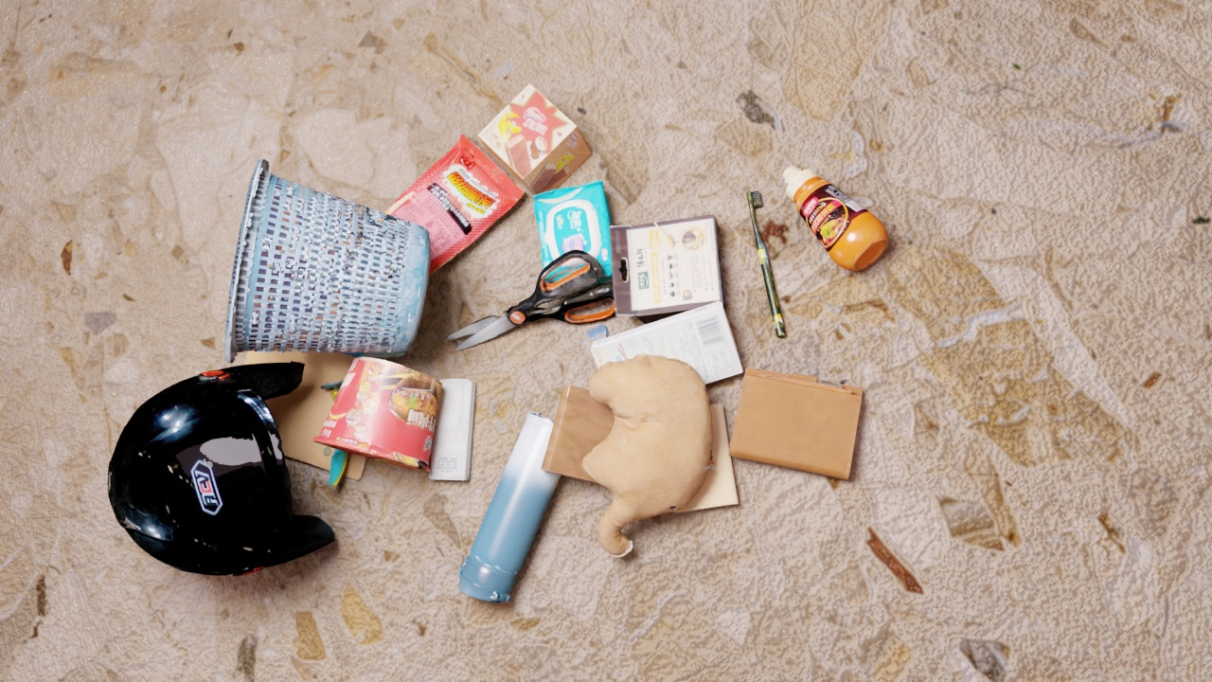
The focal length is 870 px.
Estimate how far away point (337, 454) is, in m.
1.062
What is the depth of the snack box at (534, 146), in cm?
109.5
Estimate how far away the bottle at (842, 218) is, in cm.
99.5
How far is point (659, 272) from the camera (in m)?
0.998
